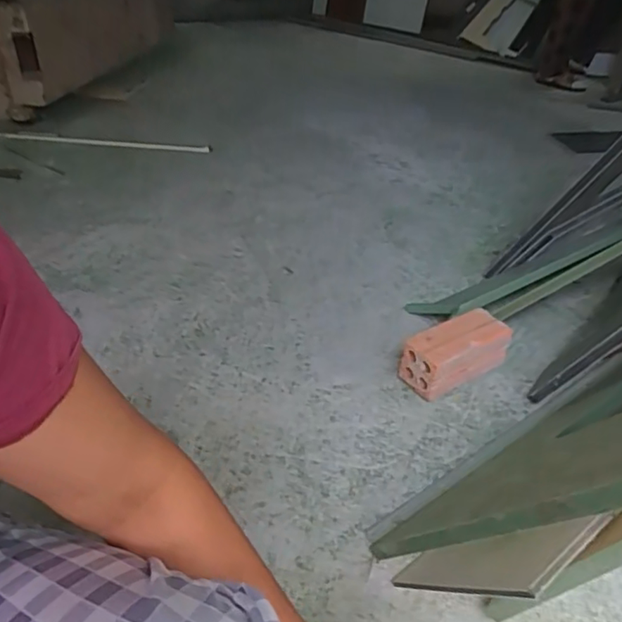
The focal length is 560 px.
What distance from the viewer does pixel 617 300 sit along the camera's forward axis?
3.534 feet

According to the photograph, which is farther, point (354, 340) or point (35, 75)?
point (35, 75)

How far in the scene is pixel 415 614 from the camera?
1.996 feet

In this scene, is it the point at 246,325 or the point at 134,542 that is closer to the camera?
the point at 134,542

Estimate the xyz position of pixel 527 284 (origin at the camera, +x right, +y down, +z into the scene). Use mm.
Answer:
(393, -48, 1012)

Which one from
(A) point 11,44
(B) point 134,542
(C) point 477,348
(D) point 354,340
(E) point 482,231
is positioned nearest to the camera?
(B) point 134,542

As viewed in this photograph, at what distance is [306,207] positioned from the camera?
1.52 m

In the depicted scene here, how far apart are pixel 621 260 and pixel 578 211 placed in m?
0.15

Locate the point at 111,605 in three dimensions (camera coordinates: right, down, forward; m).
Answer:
(-0.090, 0.132, 0.251)

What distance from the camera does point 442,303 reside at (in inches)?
41.52

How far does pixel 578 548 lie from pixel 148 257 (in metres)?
1.04

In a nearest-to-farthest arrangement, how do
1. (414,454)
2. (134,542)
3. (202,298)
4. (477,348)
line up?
(134,542)
(414,454)
(477,348)
(202,298)

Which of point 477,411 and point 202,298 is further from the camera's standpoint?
point 202,298

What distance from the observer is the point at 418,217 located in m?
1.47

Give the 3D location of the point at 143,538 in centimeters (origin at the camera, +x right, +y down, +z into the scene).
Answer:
(-10.2, 13.8, 33.9)

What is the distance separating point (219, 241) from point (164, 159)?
2.264 feet

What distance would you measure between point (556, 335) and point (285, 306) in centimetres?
51.4

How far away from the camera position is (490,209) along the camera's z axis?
1.51 metres

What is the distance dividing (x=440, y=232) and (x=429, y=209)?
0.19 metres

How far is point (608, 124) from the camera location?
7.224 feet

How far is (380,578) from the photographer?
2.097 feet

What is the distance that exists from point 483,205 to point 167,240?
850 millimetres

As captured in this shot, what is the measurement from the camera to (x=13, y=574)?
29.8 centimetres
